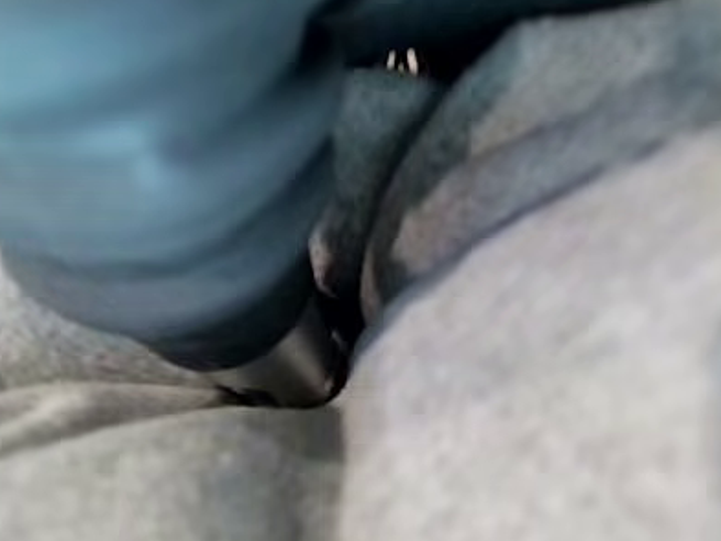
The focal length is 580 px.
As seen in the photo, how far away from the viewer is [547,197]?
7.8 cm

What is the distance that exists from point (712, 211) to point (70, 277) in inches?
2.75

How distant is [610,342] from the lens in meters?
0.066

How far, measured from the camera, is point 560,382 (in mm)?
66

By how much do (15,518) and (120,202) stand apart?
0.043 metres

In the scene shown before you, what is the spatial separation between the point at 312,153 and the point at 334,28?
1.6 cm

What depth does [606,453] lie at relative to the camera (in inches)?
2.36

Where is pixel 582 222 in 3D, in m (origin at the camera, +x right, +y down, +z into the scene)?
(0.027, -0.005, 0.074)

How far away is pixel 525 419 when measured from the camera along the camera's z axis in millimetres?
66

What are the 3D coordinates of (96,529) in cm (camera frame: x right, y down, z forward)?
(-3.1, 3.1, 6.4)

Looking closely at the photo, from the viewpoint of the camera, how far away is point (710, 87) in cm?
7.6

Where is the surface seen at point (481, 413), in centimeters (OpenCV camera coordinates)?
(1.5, 1.7, 6.9)

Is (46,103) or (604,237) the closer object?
(46,103)

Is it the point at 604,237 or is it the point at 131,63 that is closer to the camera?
the point at 131,63

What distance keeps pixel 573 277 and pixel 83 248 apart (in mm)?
54

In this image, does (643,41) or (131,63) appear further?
(643,41)

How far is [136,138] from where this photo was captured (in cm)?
4.8

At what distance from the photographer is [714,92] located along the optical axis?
75mm

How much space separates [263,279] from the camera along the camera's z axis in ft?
0.213

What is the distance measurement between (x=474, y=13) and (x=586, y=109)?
0.019m

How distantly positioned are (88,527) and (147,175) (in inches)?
1.70
